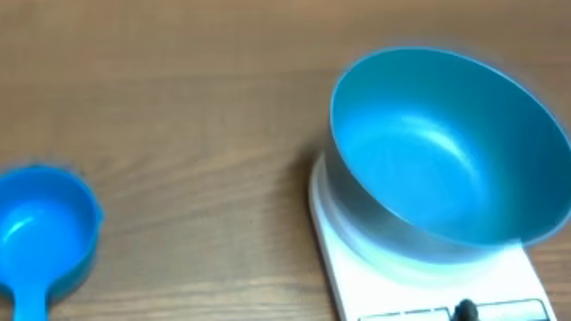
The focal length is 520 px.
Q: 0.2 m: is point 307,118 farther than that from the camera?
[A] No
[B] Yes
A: B
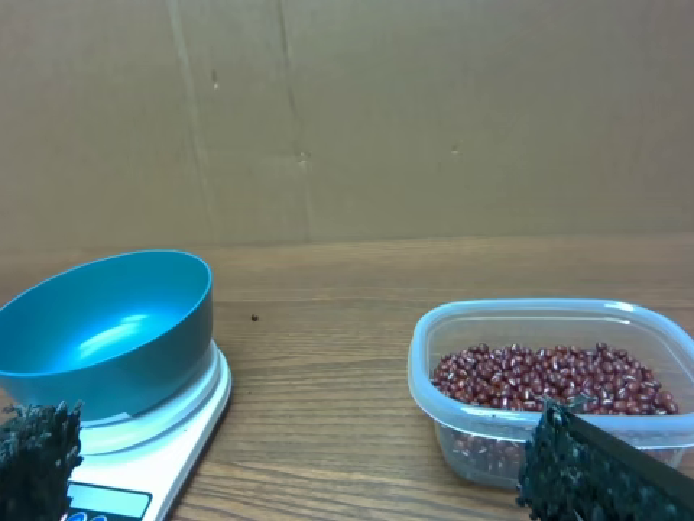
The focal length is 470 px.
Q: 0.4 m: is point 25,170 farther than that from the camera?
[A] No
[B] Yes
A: B
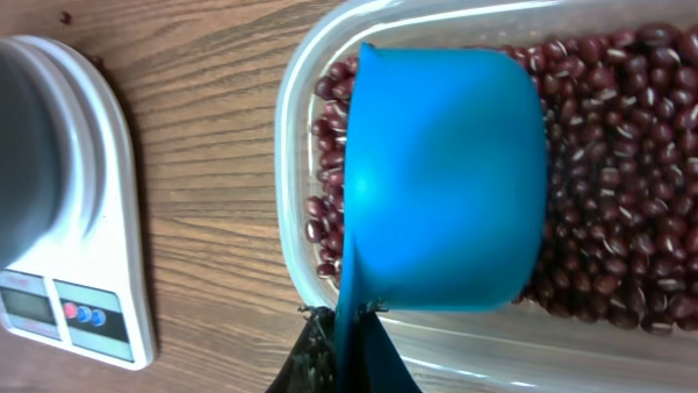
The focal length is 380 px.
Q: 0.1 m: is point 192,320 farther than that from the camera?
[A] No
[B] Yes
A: B
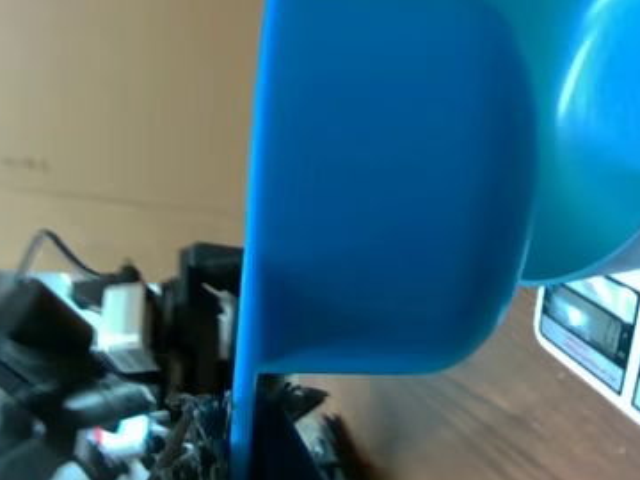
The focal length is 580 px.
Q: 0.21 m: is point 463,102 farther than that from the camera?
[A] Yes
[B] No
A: B
